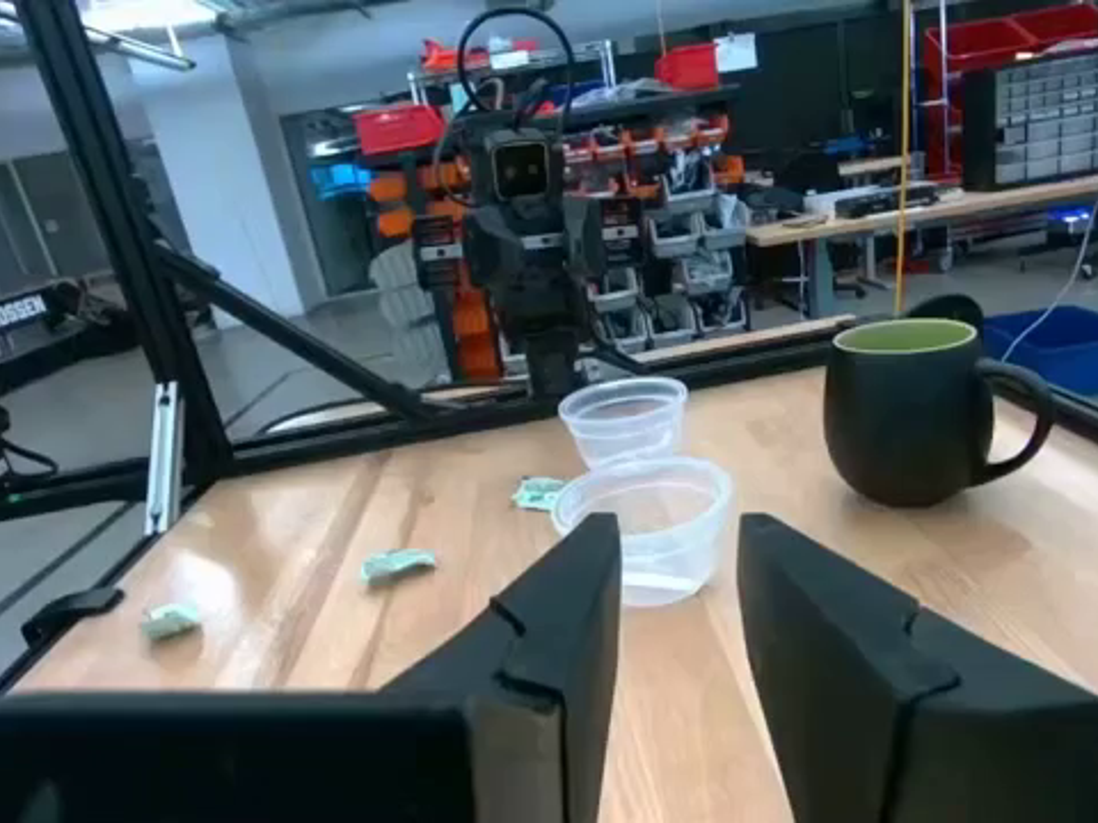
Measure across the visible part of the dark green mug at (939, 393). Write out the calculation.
Physical size ≈ 12.1 cm
Edge pixels: (939, 318), (939, 501)
Apparent size = 501 − 318 = 183 px
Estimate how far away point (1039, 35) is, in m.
4.325
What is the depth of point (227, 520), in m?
0.644
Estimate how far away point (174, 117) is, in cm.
491.6
